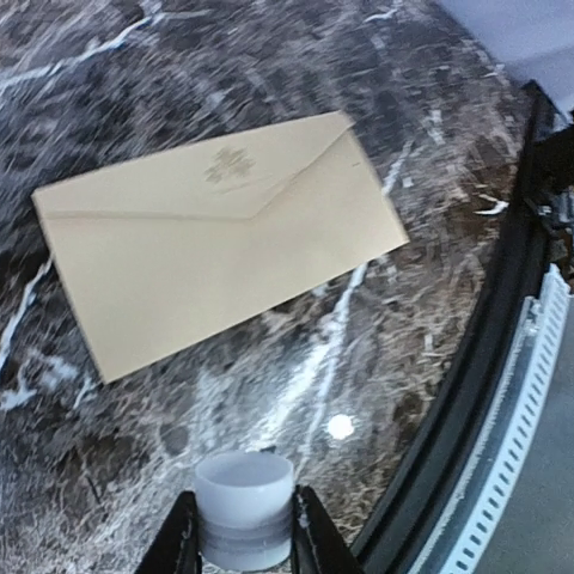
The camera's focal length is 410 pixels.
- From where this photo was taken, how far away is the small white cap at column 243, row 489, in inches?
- The camera is 3.1 inches from the small white cap at column 243, row 489.
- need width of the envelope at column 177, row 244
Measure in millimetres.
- The envelope at column 177, row 244: about 108 millimetres.
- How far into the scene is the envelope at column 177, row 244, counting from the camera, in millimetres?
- Roughly 218 millimetres.
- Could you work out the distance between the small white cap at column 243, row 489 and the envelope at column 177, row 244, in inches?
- That's roughly 6.2 inches.
